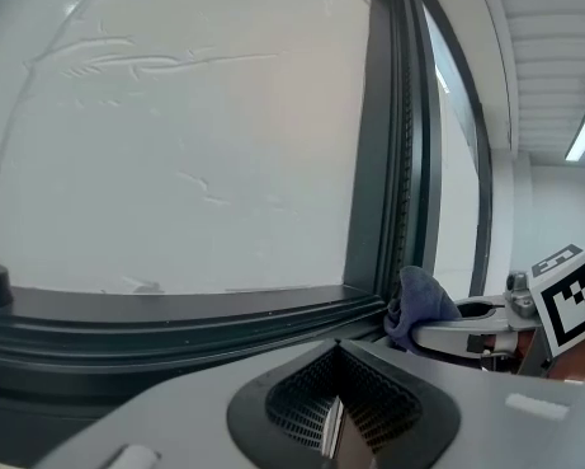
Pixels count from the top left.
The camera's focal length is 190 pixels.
Operator: Which of these two is further from the camera: the surface at (232,135), the surface at (308,337)?
Robot: The surface at (232,135)
Operator: What depth would a depth sensor at the camera report for the cloth at (424,300), in centimetres?
Robot: Approximately 15.1 cm
Operator: What distance separates the surface at (473,181) from the camera, in centimetres?
Robot: Approximately 101.5 cm
Operator: Kindly provide the distance between the cloth at (424,300) and the surface at (267,79). Report lengths in centimetres.
Robot: Approximately 29.2 cm
Operator: What's the camera's distance to the surface at (400,300), in centimetres?
Robot: Approximately 16.7 cm
Operator: Depth to the surface at (267,79), please. Report lengths in centimetres.
Robot: Approximately 19.1 cm
Operator: Which one is farther, camera-wise: the surface at (317,200) or the surface at (254,249)?
Robot: The surface at (317,200)
Operator: If you stretched a string from the surface at (308,337) straight to the surface at (317,200), how long would it be, in centimetres?
Robot: Approximately 16.0 cm
